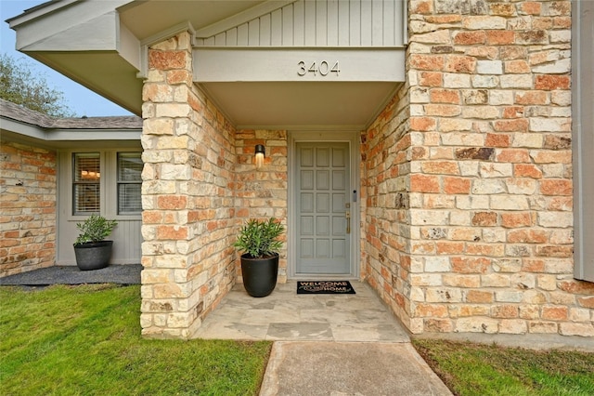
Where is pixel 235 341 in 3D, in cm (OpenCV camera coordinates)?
(-54, 126, 219)

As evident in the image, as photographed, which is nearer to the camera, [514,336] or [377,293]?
[514,336]

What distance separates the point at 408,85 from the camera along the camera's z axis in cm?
226

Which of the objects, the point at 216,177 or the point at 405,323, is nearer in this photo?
the point at 405,323

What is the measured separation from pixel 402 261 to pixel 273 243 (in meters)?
1.62

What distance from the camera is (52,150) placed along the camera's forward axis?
15.6 feet

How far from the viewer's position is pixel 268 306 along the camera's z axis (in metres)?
2.89

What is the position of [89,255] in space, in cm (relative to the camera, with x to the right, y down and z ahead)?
(-360, 99, 434)

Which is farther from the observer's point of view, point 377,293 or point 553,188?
point 377,293

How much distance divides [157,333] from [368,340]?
187 cm

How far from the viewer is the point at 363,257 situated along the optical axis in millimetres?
3742

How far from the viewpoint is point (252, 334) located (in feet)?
7.58

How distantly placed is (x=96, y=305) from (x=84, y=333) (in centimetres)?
72

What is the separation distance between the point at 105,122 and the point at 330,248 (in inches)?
191

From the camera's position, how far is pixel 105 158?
486 cm

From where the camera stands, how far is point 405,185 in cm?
232

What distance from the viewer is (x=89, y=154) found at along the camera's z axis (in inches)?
193

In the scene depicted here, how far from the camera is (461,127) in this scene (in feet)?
7.34

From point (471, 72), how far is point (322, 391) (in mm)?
2842

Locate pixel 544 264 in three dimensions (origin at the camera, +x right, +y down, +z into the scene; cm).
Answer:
(218, 58, 220)

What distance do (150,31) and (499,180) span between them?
3305 millimetres
